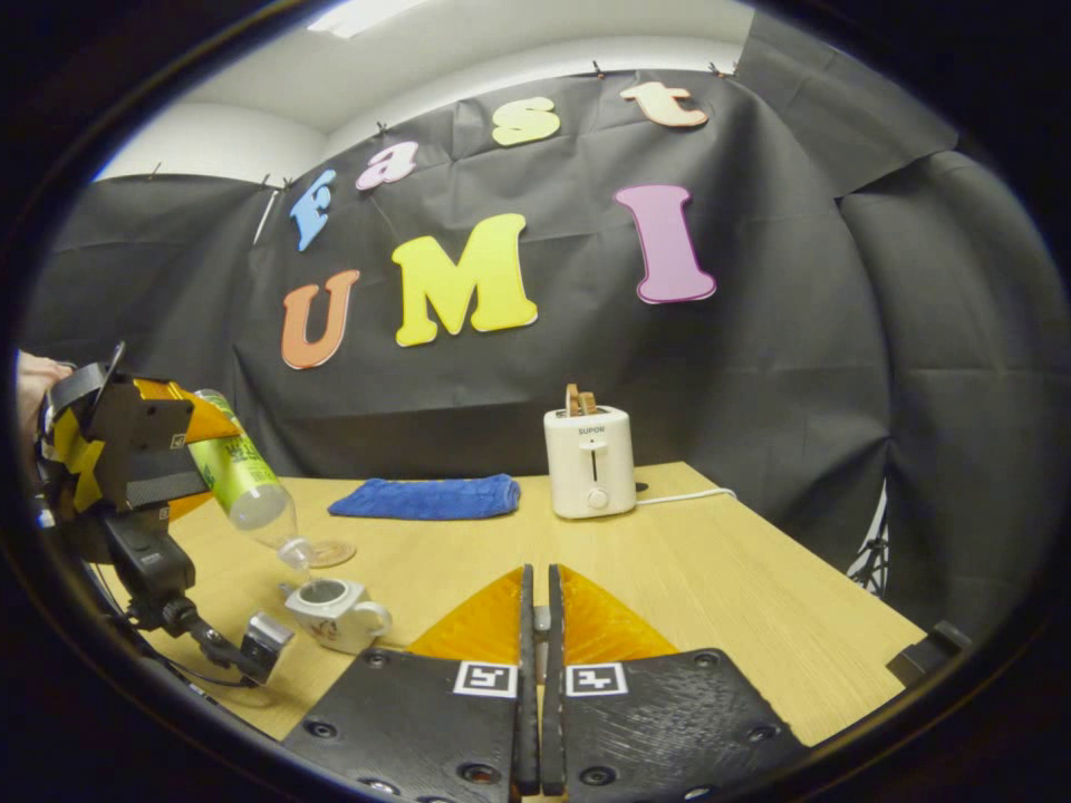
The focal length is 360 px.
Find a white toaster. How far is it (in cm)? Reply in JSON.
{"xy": [590, 438], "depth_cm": 48.7}
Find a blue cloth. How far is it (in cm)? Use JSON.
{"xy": [436, 500], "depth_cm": 59.7}
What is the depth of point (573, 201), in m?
0.68
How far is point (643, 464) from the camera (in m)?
0.75
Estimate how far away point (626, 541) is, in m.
0.41
